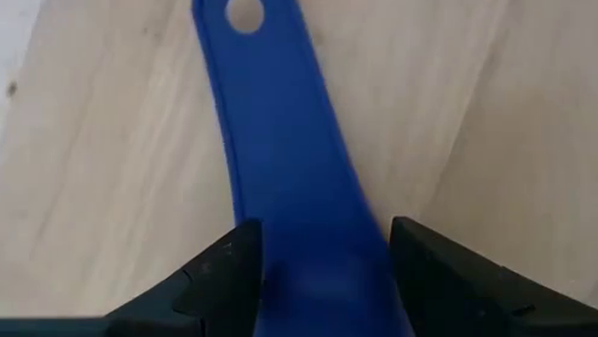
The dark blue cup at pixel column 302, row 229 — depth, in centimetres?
About 11.1 cm from the camera.

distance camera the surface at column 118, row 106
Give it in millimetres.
Estimated at 124 mm.

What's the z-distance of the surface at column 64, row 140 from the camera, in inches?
Looks like 5.0 in.

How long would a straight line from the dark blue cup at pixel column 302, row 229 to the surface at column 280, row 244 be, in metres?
I get 0.008 m.

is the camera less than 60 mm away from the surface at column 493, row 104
no

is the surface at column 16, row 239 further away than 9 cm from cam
yes

